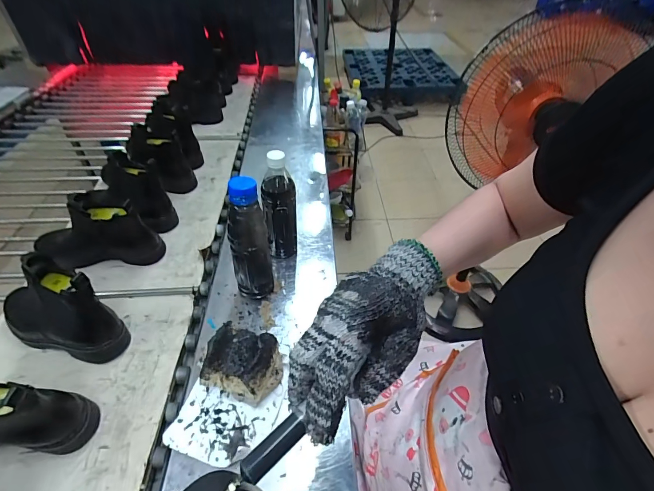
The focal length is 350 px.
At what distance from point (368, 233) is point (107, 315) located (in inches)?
57.08

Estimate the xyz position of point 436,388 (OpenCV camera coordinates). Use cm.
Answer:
(12.3, 16.1, 39.2)

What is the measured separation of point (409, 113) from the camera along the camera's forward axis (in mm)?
2683

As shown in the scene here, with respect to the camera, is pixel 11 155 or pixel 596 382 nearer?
pixel 596 382

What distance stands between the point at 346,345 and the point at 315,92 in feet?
4.069

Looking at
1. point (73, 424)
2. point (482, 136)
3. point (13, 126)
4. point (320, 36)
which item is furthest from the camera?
point (320, 36)

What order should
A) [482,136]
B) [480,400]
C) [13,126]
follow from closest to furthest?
1. [480,400]
2. [482,136]
3. [13,126]

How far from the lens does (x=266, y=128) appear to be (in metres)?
1.131

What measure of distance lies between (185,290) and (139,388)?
195 mm

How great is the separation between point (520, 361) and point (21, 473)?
59.6 centimetres

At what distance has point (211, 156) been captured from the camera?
0.996m

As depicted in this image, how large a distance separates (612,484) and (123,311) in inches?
27.13

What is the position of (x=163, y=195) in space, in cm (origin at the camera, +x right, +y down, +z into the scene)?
(-35.7, -11.0, 76.1)

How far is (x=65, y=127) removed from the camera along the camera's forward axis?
124.3 cm

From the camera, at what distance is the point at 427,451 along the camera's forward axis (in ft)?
1.142

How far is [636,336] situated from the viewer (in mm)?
193

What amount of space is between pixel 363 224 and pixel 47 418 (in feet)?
4.976

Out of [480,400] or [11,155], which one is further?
[11,155]

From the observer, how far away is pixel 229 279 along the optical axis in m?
0.640

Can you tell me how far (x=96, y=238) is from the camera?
24.36 inches

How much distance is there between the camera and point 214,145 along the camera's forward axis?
3.428 ft

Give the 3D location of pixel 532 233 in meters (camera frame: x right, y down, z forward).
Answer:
(0.239, -0.014, 0.405)

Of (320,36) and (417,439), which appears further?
(320,36)
